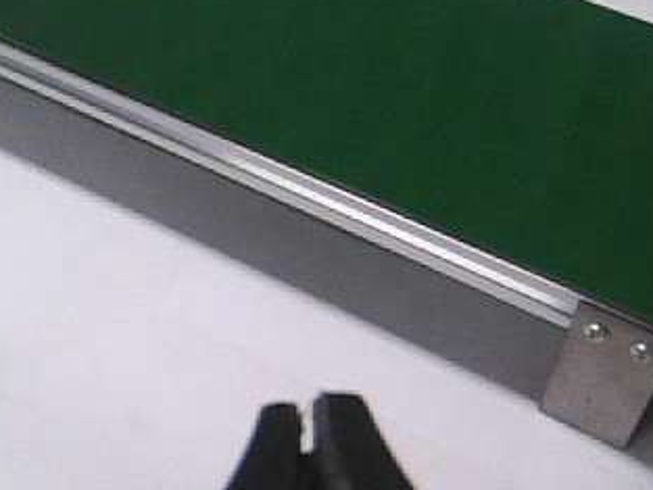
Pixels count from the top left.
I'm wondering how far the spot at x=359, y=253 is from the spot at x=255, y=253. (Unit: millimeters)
44 mm
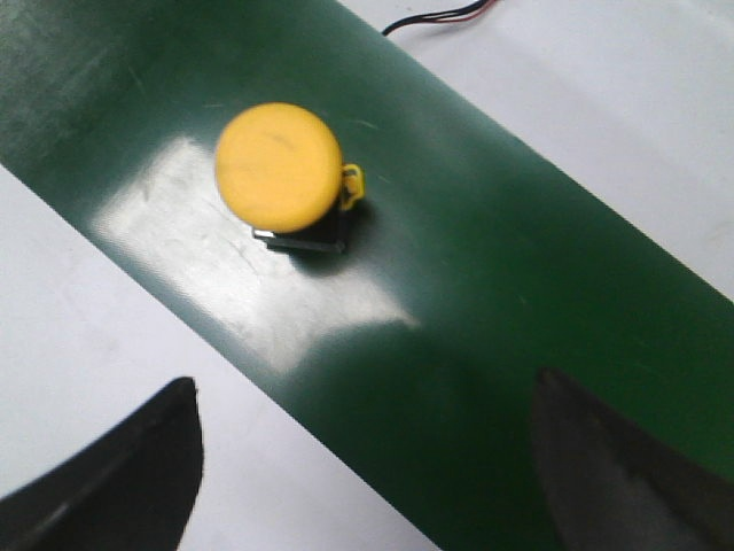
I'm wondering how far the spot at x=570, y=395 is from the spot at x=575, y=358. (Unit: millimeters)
133 mm
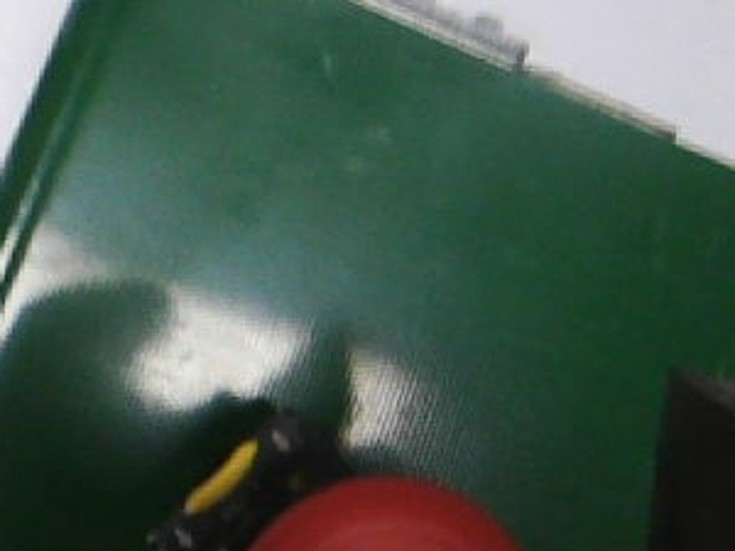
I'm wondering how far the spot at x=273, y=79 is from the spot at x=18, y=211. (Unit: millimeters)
49 mm
